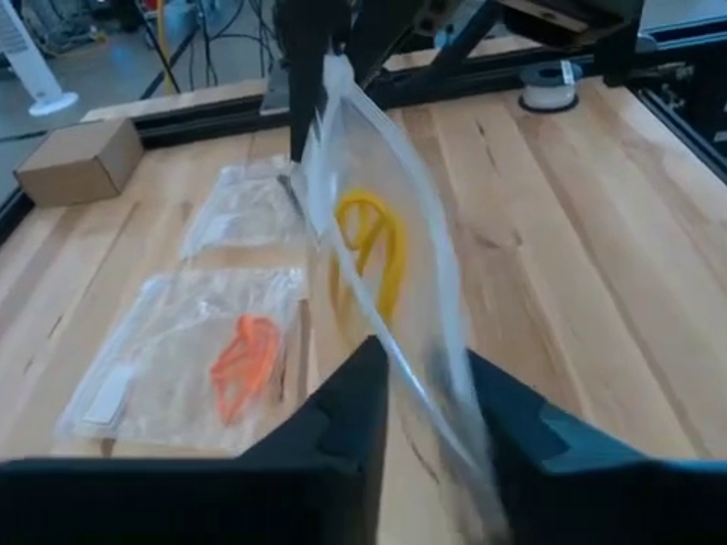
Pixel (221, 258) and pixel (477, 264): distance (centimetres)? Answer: 23.0
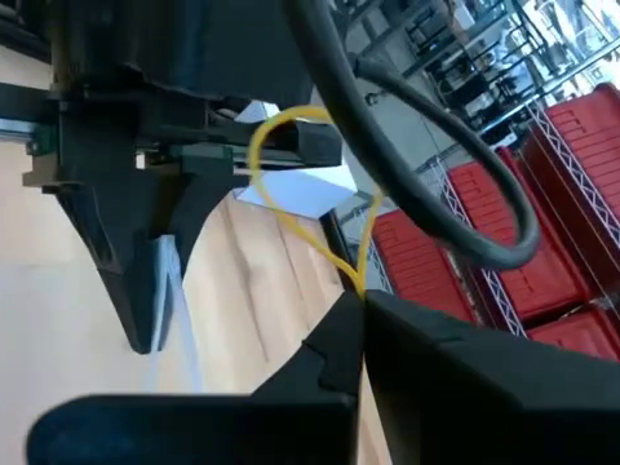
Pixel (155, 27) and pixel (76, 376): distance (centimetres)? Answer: 25.3
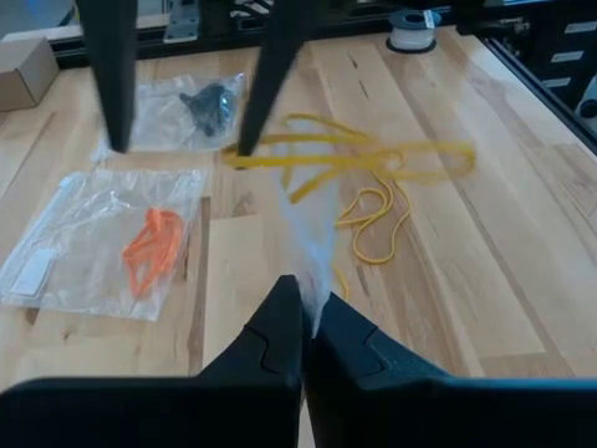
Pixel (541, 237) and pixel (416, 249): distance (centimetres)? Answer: 9.9
